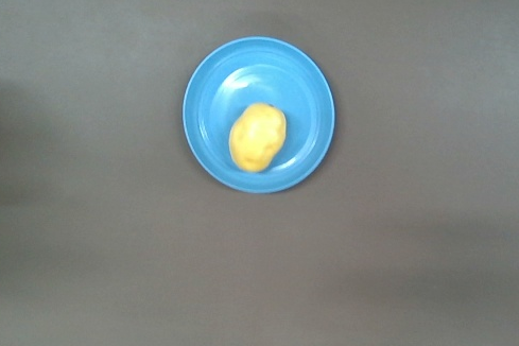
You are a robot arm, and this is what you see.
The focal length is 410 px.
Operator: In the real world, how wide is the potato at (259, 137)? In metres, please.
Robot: 0.066 metres
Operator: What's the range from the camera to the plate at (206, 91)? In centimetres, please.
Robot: 54.5 centimetres
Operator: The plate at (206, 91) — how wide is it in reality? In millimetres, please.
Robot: 203 millimetres
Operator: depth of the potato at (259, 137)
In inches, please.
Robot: 20.5 inches
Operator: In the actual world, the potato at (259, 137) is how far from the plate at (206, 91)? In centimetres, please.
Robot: 10.1 centimetres
